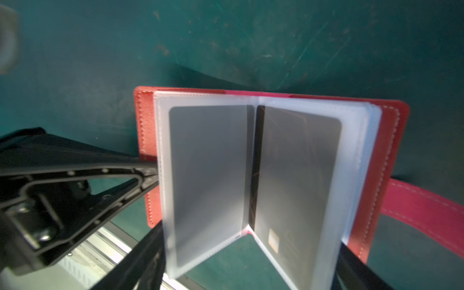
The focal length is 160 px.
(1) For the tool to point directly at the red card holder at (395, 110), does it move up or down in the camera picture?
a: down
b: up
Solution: b
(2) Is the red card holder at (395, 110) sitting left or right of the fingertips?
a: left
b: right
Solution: b
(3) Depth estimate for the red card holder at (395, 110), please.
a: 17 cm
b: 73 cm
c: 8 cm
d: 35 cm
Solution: c
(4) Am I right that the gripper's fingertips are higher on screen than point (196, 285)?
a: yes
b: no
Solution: a
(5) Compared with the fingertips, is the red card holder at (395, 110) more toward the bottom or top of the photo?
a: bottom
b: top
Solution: b
